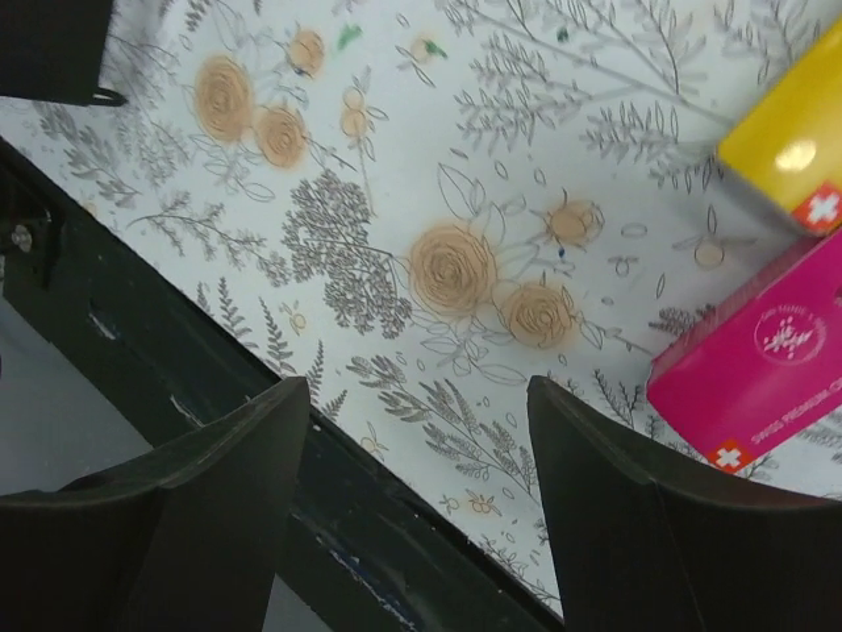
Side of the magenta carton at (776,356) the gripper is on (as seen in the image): left
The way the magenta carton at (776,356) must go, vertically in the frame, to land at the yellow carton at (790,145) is up.
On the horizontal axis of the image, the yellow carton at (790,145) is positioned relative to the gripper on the right.
